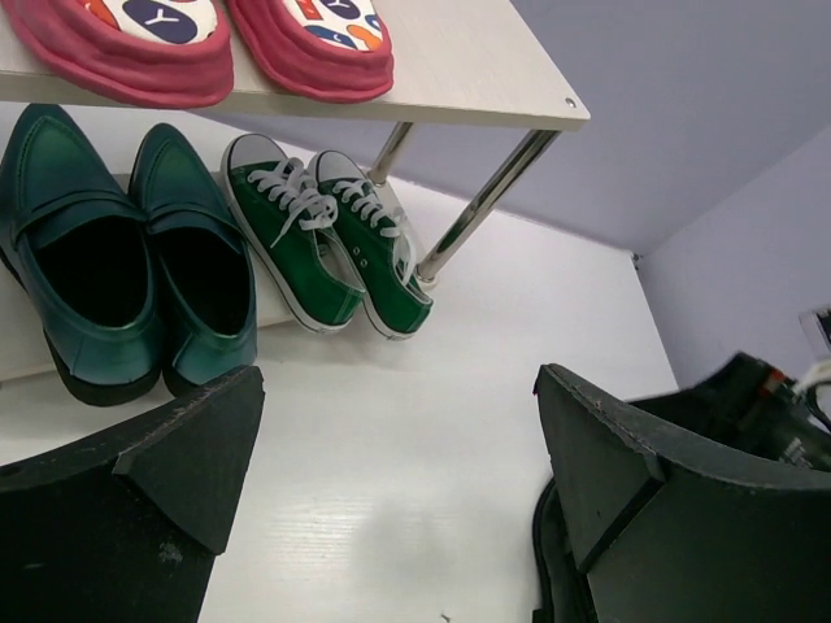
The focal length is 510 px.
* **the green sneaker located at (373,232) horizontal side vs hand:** left
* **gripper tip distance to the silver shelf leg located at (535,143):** 39 cm
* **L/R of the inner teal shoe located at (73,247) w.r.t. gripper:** left
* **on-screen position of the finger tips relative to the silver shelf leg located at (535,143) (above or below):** below
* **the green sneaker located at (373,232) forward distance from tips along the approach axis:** 34 cm
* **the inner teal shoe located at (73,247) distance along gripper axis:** 21 cm
